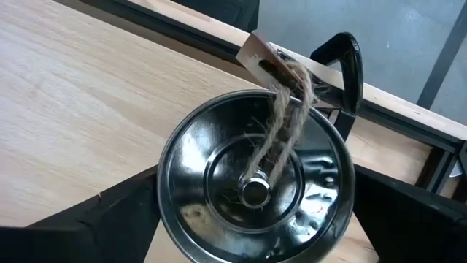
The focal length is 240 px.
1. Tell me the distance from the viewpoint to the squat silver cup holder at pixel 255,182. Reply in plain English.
The distance between the camera and the squat silver cup holder at pixel 255,182 comes out to 87 mm.
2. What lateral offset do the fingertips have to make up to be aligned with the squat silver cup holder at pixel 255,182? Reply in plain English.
The lateral shift required before the jaws line up with the squat silver cup holder at pixel 255,182 is 5 mm left.
